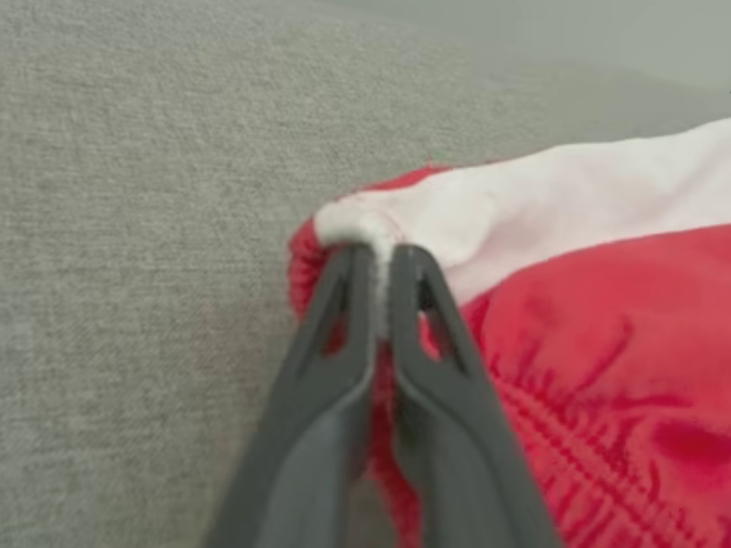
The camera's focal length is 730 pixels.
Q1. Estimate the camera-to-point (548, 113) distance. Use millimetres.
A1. About 281 millimetres

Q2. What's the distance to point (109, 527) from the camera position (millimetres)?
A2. About 109 millimetres

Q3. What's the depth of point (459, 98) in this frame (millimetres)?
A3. About 255 millimetres

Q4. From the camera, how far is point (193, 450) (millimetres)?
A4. About 123 millimetres

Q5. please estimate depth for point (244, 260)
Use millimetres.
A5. About 154 millimetres

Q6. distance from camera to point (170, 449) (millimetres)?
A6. About 121 millimetres

